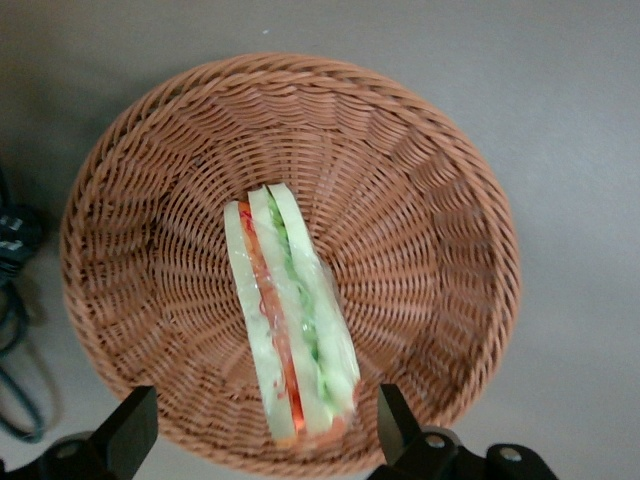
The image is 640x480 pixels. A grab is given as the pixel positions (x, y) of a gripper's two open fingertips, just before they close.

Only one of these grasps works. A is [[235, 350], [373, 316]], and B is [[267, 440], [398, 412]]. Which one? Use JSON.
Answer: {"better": "A", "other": "slips"}

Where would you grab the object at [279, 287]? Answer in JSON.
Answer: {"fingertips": [[237, 325], [352, 288]]}

